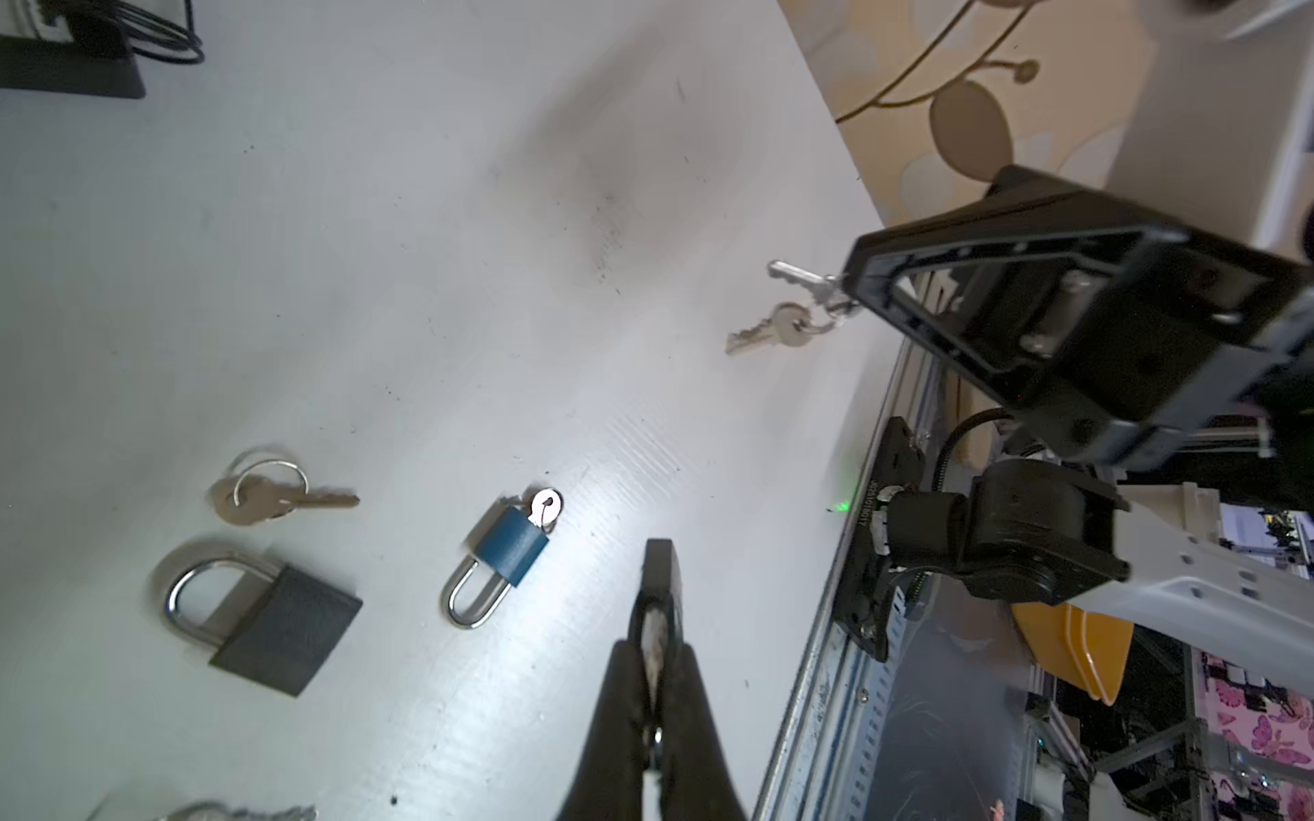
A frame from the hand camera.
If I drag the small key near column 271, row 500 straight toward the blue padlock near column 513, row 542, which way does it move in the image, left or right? right
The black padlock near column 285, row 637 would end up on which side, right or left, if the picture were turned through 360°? left
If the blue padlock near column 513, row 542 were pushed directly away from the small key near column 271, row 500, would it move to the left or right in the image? right
